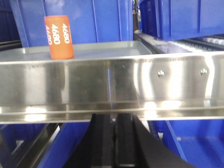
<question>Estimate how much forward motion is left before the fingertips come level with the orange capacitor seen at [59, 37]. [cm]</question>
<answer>Approx. 24.0 centimetres</answer>
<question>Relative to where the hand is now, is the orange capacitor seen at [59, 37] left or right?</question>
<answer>Left</answer>
